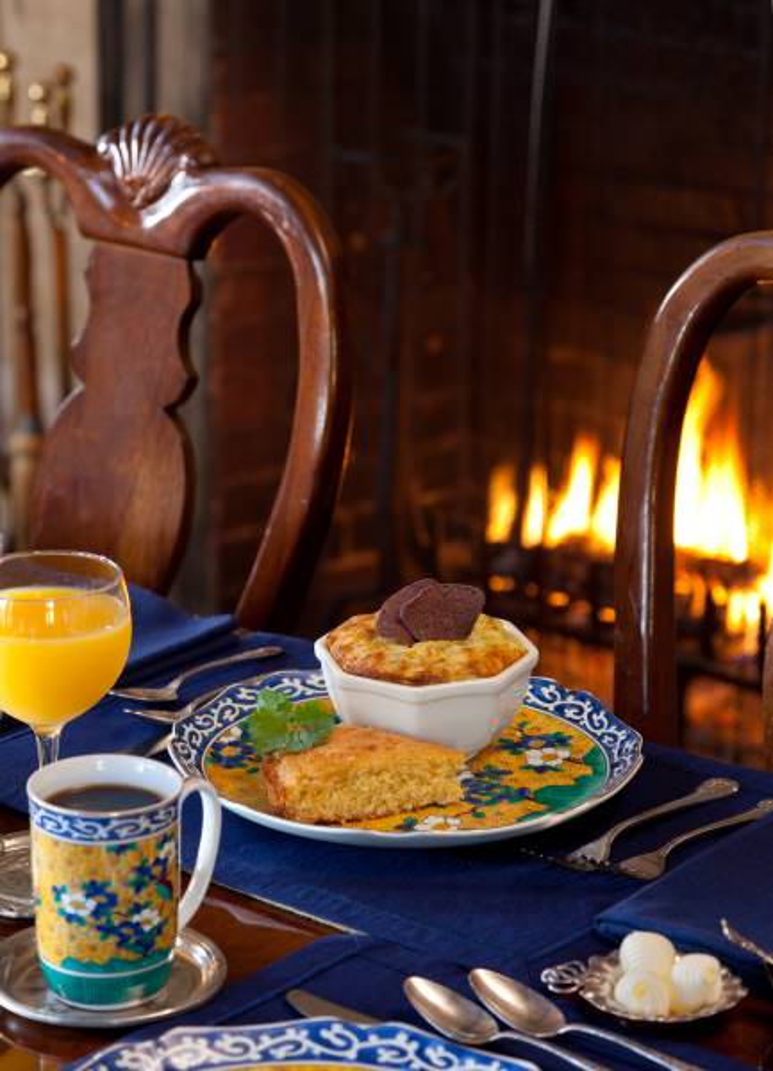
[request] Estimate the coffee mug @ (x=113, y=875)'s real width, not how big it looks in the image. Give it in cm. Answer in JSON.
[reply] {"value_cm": 8}
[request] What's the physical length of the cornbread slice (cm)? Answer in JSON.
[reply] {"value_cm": 11}
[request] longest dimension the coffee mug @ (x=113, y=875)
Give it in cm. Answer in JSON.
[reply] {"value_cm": 12}
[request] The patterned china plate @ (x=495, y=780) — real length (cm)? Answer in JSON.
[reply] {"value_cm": 26}
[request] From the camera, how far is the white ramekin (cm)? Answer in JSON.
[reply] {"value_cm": 165}
